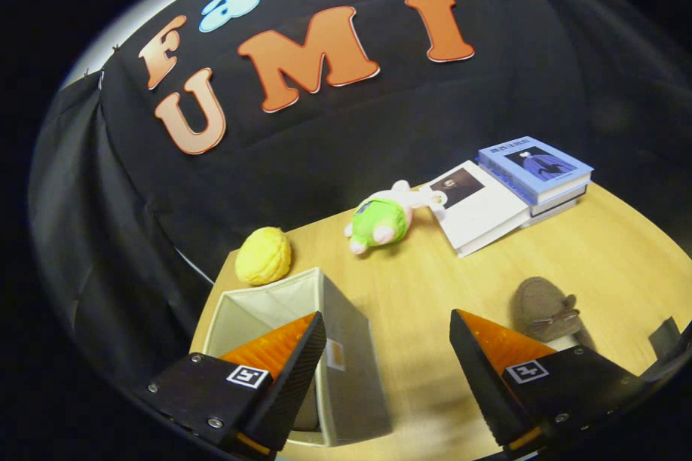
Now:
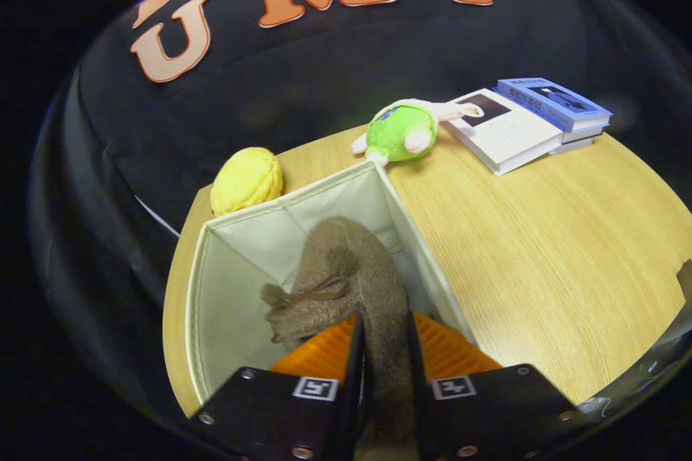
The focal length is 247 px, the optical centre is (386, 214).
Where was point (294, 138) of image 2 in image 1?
[310, 212]
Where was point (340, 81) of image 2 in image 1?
[341, 164]
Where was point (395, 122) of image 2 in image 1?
[368, 216]
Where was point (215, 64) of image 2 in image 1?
[234, 144]
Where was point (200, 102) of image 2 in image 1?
[226, 177]
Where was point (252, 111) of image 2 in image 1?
[270, 188]
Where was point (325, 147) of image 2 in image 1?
[328, 226]
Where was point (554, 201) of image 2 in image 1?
[510, 280]
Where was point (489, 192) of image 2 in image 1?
[448, 274]
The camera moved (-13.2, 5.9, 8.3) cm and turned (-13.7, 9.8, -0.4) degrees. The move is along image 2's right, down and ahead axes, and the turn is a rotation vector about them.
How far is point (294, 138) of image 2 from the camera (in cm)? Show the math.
Match in image 1: (310, 212)
Lens distortion: too large to triangulate
Depth by eye ≈ 65.5 cm
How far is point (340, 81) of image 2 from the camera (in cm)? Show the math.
Match in image 1: (341, 164)
Lens distortion: too large to triangulate
Depth by eye ≈ 55.8 cm
